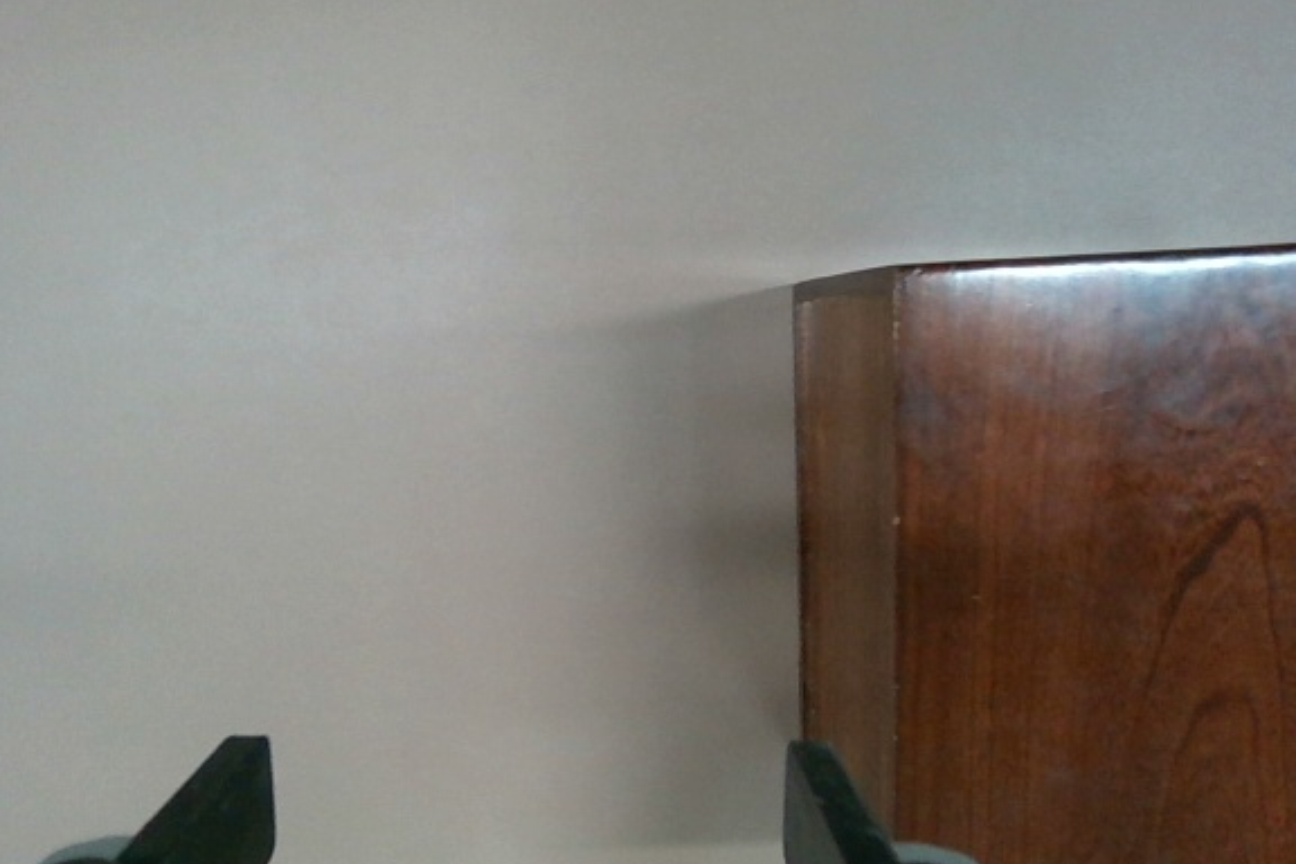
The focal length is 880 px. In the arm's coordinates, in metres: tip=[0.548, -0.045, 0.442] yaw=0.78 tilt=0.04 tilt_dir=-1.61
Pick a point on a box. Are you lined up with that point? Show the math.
Box: pixel (1072, 581)
Going straight down, the gripper lands at: (589, 471)
Offset right in the picture ≈ 0.226 m
Offset up in the picture ≈ -0.025 m
Picture right, in the arm's axes = (cos(yaw), sin(yaw)) = (cos(0.78), sin(0.78)) = (0.711, 0.703)
Picture up, in the arm's axes = (-sin(yaw), cos(yaw)) = (-0.703, 0.711)
Move = offset right * picture right + offset up * picture up = 0.226 * (0.711, 0.703) + (-0.025) * (-0.703, 0.711) = (0.178, 0.141) m
Target = tip + move = (0.548, -0.045) + (0.178, 0.141) = (0.726, 0.096) m
Distance to move = sqrt(0.178^2 + 0.141^2) = 0.227 m
Lined up (within 0.02 m)? 0.227 >= 0.02, so no
